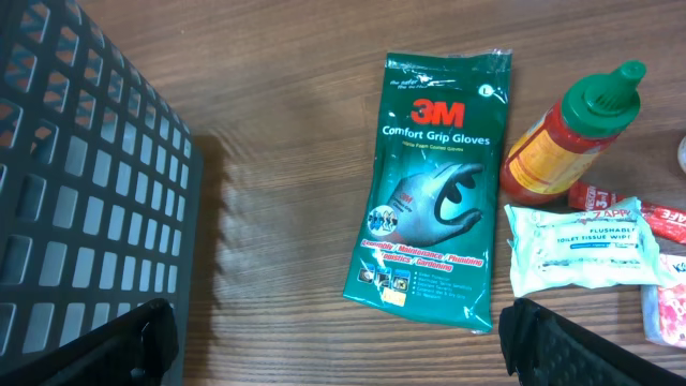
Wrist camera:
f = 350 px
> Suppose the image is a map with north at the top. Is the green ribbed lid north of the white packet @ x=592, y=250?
yes
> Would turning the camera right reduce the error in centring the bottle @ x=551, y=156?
yes
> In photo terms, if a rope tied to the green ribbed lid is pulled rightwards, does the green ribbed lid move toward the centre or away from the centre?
away from the centre
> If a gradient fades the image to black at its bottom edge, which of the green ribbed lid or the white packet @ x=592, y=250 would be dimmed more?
the white packet
